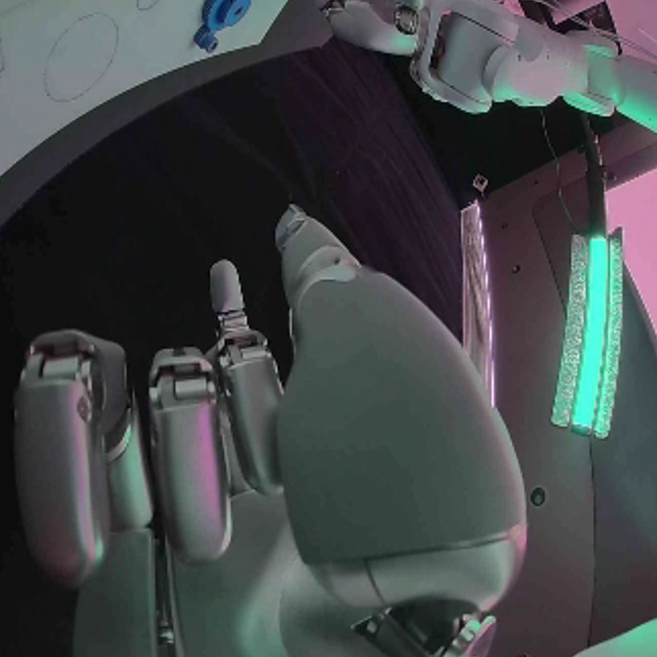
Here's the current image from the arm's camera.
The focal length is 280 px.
**what is distance between the surface at (127, 78) and the surface at (537, 243)**
266 centimeters

**How far into the scene is the surface at (488, 182), counting from the camera?**
270 centimeters

**whats closer to the camera the surface at (537, 243) or the surface at (105, 60)**
the surface at (105, 60)

**In the actual world, the surface at (488, 182) is how far from the surface at (509, 145)?**
42 centimeters

**How far do you reckon the surface at (125, 94) is from the surface at (529, 294)?**
234 centimeters

